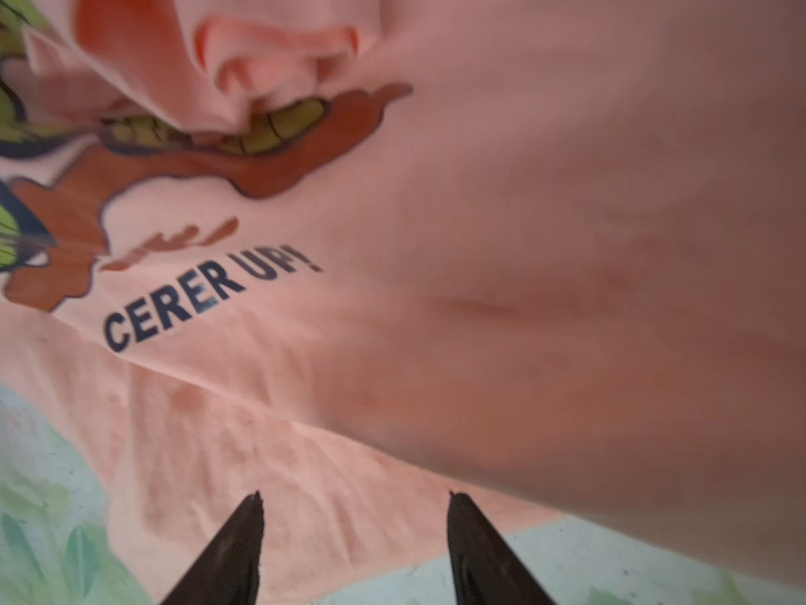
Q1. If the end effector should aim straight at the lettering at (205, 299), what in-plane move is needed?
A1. Left: 6 cm, up: 4 cm

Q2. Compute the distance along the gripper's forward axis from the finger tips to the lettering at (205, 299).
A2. 6 cm

